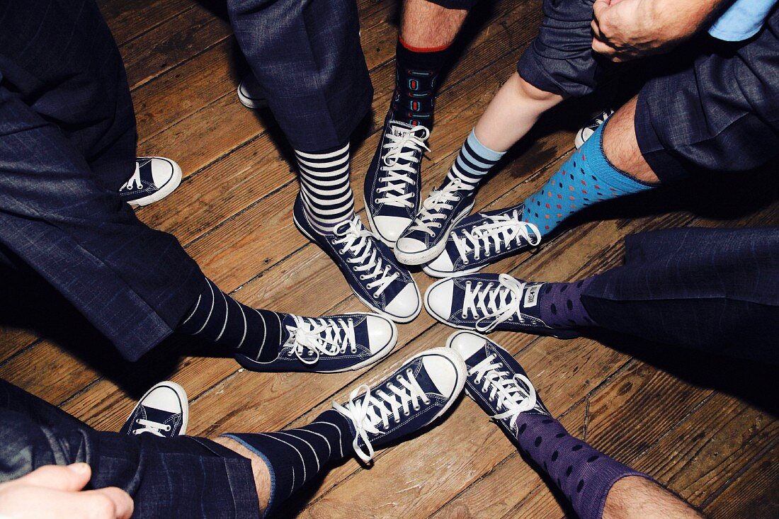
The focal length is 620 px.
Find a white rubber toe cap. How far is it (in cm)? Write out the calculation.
Pixel: (445, 370)
Opposite edges: (431, 349), (459, 393)
Apparent size = √((459 − 431)² + (393 − 349)²) = 52 px
Actual size ≈ 8.7 cm
Distance = focal length × actual size ÷ apparent size = 620 × 8.7 ÷ 52 = 103.7 cm
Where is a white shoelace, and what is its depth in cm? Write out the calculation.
Pixel: (380, 409)
Opposite edges: (351, 443), (417, 381)
Apparent size = √((417 − 351)² + (443 − 381)²) = 91 px
Actual size ≈ 14.8 cm
Distance = focal length × actual size ÷ apparent size = 620 × 14.8 ÷ 91 = 100.8 cm
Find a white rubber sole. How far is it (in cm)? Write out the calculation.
Pixel: (353, 368)
Opposite edges: (241, 364), (396, 343)
Apparent size = √((396 − 241)² + (364 − 343)²) = 156 px
Actual size ≈ 27.4 cm
Distance = focal length × actual size ÷ apparent size = 620 × 27.4 ÷ 156 = 108.9 cm
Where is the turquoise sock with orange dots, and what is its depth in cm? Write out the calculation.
Pixel: (578, 186)
Opposite edges: (524, 219), (613, 166)
Apparent size = √((613 − 524)² + (219 − 166)²) = 104 px
Actual size ≈ 16.3 cm
Distance = focal length × actual size ÷ apparent size = 620 × 16.3 ÷ 104 = 97.2 cm
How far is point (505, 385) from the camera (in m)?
1.046
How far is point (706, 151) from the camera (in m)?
0.821
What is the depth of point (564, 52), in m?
0.860
